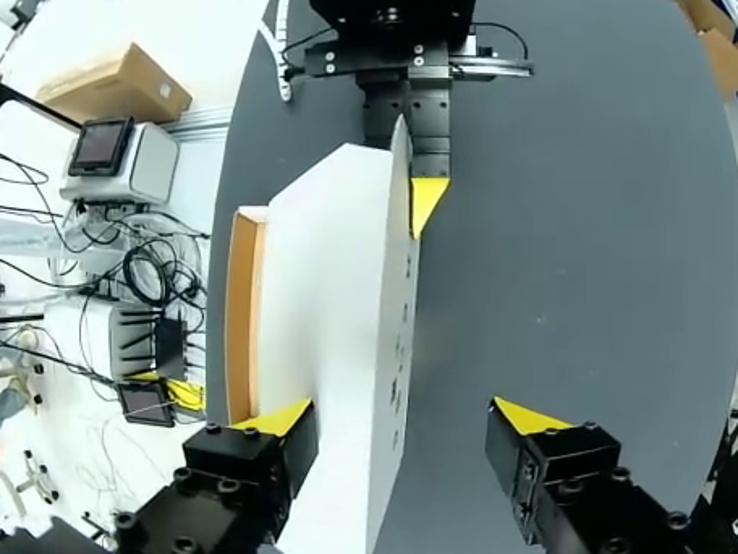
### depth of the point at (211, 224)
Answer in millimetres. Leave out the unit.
999

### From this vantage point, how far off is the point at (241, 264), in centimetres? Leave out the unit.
28.2

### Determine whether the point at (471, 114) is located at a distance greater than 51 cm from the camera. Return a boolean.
False

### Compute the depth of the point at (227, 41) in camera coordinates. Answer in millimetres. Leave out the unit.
1113

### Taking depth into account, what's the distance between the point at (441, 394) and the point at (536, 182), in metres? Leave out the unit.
0.218

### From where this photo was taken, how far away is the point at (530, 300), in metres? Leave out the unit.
0.285

